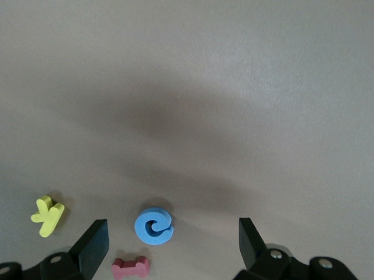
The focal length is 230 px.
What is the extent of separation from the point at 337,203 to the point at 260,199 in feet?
0.198

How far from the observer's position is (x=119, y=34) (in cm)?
16.3

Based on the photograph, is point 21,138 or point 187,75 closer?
point 187,75

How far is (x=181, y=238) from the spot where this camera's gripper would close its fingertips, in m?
0.041

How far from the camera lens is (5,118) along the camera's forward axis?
0.183m

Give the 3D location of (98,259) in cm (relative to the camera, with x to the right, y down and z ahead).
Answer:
(-5.3, 7.1, 13.4)

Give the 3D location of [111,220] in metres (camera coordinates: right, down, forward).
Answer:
(-0.067, 0.070, 0.197)

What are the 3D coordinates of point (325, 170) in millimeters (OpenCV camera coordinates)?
(106, 23, 174)

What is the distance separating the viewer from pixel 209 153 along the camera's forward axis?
17.7cm

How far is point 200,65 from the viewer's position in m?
0.164

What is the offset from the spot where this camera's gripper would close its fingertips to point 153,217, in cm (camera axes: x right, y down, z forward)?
(-1.8, 0.3, 2.1)

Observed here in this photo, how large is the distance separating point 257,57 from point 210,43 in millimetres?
35

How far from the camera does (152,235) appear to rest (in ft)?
0.622

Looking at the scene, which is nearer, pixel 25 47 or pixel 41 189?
pixel 25 47

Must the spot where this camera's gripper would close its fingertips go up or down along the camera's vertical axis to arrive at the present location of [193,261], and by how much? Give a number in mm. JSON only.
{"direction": "down", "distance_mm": 47}

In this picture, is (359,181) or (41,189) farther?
(41,189)

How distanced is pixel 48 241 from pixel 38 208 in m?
0.033

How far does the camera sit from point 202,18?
15.7cm

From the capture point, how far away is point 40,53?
17.0cm

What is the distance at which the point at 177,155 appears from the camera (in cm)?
18.0

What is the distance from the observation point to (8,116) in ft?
0.600

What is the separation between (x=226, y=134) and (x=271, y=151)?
0.124ft

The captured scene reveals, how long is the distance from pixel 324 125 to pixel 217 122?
0.259 ft

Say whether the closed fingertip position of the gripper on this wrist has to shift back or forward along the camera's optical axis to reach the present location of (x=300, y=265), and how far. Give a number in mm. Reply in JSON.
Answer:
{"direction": "back", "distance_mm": 61}

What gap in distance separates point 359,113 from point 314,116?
0.032 meters
